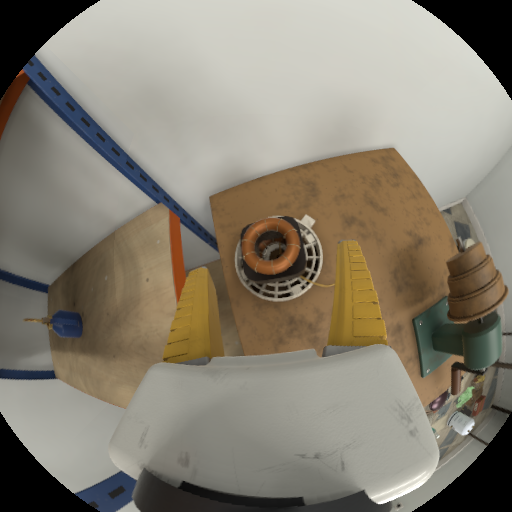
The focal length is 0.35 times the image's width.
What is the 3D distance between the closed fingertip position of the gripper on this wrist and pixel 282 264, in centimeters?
4.8

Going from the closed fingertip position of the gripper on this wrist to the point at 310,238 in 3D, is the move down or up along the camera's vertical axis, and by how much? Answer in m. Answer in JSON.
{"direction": "up", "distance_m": 0.039}

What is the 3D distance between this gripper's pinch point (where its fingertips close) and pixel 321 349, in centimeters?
18.8

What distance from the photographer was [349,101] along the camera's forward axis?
21.5 cm

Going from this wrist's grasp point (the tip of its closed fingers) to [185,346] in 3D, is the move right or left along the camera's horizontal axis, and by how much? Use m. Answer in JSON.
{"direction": "left", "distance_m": 0.048}

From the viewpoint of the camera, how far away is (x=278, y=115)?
240 mm

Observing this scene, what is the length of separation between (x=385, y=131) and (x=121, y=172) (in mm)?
579

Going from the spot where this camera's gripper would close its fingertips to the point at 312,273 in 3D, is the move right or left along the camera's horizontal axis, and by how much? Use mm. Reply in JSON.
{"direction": "right", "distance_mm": 75}

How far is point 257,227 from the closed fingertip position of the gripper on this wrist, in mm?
83

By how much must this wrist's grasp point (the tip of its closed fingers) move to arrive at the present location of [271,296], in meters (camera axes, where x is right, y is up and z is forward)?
(0.010, -0.058, 0.129)

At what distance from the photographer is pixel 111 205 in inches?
11.82

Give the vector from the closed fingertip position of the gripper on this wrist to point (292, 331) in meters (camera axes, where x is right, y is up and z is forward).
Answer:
(0.043, -0.113, 0.105)

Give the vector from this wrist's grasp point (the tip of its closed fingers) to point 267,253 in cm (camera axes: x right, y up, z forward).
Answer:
(0.3, 1.4, 13.6)

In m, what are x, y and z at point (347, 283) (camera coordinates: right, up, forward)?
(0.049, -0.015, 0.088)

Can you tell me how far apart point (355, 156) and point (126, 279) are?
59.0 cm

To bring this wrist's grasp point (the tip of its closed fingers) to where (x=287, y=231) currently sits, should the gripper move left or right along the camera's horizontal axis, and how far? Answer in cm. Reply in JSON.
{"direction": "right", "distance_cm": 2.3}

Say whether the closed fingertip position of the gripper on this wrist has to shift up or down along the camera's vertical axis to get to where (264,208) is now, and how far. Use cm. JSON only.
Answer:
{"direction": "up", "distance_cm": 10.4}

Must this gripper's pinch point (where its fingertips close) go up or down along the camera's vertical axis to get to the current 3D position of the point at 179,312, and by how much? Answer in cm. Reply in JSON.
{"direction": "down", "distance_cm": 2.4}

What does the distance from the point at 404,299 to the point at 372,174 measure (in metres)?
0.28

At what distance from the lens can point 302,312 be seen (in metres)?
0.28
